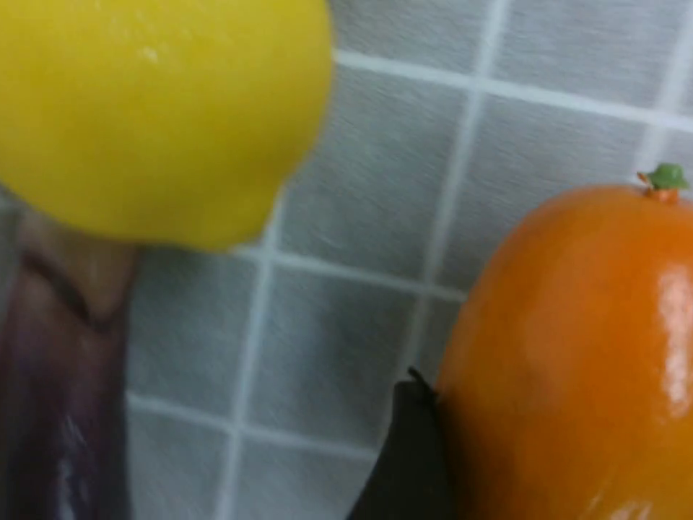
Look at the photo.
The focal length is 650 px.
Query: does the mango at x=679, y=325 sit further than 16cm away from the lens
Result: no
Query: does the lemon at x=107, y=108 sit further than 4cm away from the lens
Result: yes
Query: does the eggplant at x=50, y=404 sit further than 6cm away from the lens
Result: yes
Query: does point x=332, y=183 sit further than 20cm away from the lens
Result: no
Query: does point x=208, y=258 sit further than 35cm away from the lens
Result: no
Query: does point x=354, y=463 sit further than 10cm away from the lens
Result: yes
